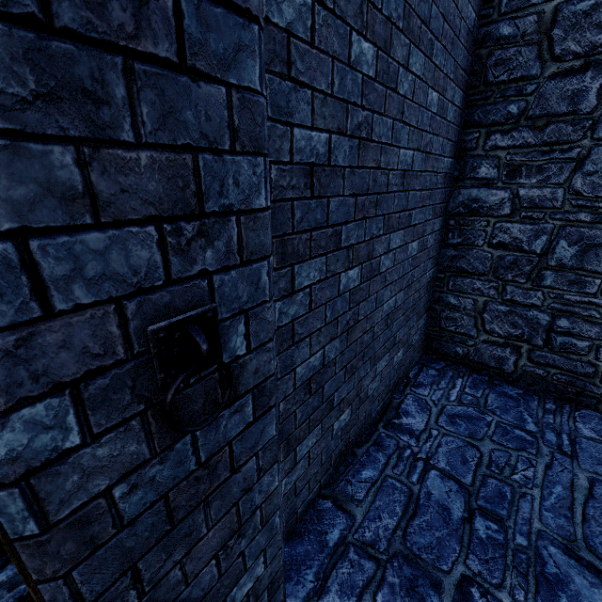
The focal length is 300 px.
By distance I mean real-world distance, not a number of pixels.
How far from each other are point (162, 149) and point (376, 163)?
1988 millimetres

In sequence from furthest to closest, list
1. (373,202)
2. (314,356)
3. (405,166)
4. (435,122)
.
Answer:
(435,122) → (405,166) → (373,202) → (314,356)

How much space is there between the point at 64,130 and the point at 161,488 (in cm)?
110

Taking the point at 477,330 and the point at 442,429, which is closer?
the point at 442,429

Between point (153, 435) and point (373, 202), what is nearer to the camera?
point (153, 435)

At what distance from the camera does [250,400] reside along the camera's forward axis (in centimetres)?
134

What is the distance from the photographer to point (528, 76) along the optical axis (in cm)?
355

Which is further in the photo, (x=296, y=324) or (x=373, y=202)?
(x=373, y=202)

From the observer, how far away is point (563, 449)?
351 centimetres

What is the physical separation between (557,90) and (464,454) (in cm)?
429

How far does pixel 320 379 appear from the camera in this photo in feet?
8.09

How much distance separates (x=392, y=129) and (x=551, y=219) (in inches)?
109

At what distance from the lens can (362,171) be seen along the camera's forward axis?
2.25 m

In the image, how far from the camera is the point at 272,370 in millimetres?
1414

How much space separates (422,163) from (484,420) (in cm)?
330

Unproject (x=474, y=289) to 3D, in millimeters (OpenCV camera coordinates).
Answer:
(2633, -178, 4566)

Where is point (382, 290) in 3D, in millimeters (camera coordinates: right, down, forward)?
(839, -112, 3105)

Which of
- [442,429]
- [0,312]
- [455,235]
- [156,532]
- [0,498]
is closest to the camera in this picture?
[0,312]

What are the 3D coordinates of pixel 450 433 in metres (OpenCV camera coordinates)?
(1.85, 1.64, 3.74)

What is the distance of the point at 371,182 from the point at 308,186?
83 centimetres

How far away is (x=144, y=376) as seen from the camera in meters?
0.91

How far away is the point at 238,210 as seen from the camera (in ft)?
3.44

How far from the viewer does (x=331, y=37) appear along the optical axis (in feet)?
5.44
